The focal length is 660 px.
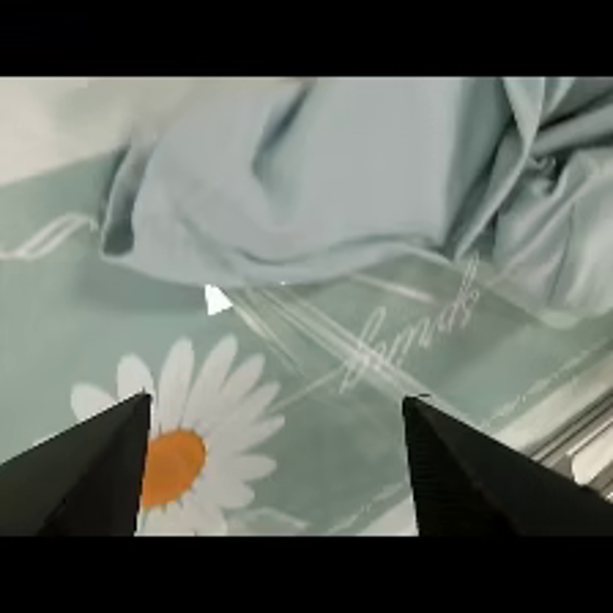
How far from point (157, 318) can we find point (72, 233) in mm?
45

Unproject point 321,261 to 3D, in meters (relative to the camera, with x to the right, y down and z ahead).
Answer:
(0.015, -0.023, 0.267)

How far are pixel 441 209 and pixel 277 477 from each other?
147mm

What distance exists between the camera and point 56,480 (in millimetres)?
82

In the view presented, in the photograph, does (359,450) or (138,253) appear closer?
(138,253)

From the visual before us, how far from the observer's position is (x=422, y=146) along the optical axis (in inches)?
10.75

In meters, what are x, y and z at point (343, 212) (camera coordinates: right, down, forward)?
(0.023, -0.042, 0.262)

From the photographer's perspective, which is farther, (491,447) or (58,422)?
(58,422)

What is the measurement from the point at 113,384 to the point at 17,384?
0.110 ft

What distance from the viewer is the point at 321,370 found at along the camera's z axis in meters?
0.30

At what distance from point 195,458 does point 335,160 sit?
0.13 metres

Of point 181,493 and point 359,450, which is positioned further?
point 359,450

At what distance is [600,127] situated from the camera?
0.31 m

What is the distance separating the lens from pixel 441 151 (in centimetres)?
28.1

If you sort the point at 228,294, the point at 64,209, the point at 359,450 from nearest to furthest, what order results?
the point at 64,209 → the point at 228,294 → the point at 359,450

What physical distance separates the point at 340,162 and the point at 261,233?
42 mm

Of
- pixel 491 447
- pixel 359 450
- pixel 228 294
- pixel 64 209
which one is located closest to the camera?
pixel 491 447

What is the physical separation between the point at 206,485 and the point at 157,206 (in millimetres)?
131

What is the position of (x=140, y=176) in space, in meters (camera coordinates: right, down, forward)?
(-0.045, -0.044, 0.206)

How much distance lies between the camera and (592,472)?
0.54 meters

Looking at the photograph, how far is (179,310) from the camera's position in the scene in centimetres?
23.6

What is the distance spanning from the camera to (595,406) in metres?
0.52

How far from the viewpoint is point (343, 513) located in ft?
1.20
